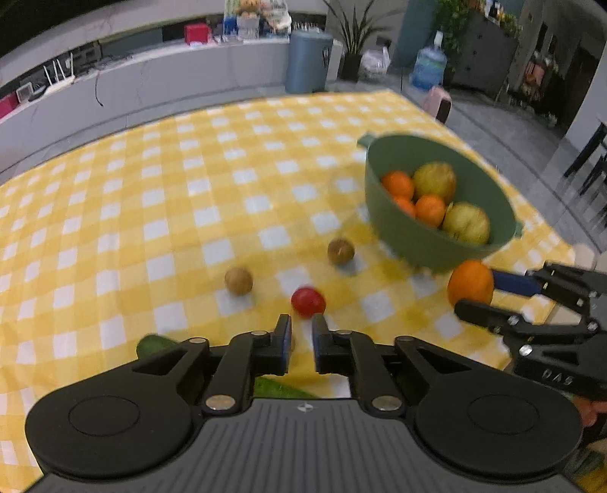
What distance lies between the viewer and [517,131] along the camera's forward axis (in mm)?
2019

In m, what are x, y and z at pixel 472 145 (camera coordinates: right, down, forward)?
(1.072, -0.696, 1.483)

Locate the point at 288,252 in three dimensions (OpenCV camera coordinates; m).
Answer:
(-0.016, -0.001, 0.294)

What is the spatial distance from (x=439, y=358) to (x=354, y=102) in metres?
0.614

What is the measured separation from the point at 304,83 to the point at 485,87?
7.991 ft

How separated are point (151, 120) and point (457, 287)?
1.553 meters

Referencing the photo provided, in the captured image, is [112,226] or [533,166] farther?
[533,166]

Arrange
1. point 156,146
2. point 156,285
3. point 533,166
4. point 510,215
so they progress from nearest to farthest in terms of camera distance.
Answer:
point 156,285 < point 510,215 < point 156,146 < point 533,166

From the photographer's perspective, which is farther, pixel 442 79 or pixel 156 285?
pixel 442 79

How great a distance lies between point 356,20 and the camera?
1.480 metres

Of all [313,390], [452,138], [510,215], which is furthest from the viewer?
[452,138]

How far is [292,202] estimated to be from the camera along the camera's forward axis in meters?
0.338

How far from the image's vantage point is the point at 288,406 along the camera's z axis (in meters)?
0.061

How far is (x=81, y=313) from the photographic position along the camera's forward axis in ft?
0.705

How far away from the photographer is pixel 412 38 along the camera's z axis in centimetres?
187.8

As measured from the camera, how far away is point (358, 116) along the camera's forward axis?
20.32 inches

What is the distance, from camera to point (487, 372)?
6.4 cm

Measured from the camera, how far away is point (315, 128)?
46.0cm

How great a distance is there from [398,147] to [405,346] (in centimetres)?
30.8

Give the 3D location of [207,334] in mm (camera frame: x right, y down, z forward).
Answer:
(-85, 70, 229)

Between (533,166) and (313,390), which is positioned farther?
(533,166)

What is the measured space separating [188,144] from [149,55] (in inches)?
53.63

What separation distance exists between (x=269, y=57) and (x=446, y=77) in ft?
5.760
